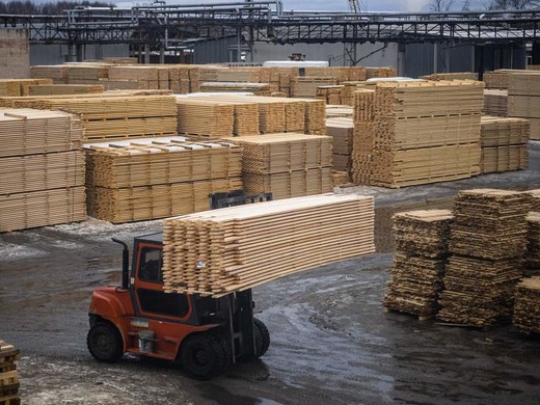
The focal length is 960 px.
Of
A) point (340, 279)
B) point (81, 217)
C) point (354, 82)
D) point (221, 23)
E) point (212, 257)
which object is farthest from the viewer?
point (221, 23)

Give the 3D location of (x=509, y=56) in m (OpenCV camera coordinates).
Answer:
(14.31, -8.73, 57.74)

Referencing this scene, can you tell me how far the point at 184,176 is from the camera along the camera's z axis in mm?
23688

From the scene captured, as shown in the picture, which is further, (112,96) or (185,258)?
(112,96)

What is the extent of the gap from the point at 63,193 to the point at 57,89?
11.9 meters

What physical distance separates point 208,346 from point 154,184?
11.5 m

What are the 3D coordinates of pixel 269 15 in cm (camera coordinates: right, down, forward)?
(-3, -990, 5041)

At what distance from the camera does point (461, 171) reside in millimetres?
30429

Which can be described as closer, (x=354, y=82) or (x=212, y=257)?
(x=212, y=257)

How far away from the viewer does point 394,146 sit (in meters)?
28.0

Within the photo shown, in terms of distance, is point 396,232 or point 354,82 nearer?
point 396,232

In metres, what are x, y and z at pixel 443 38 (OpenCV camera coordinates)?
(9.11, -8.58, 50.45)

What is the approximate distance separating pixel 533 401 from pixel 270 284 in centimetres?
682

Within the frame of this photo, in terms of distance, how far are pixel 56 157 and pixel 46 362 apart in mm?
10113

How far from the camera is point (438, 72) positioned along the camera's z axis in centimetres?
5567

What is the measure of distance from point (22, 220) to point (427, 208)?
1056 cm

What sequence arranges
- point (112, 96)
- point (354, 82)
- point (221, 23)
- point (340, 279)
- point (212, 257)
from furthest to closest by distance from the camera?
point (221, 23) > point (354, 82) > point (112, 96) > point (340, 279) > point (212, 257)

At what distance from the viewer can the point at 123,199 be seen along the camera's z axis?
22936 millimetres

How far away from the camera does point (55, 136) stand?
2242cm

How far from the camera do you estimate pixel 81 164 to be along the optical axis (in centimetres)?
2300

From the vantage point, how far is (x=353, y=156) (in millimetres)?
29285

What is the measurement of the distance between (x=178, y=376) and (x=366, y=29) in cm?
4255

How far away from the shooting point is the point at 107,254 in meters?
20.2
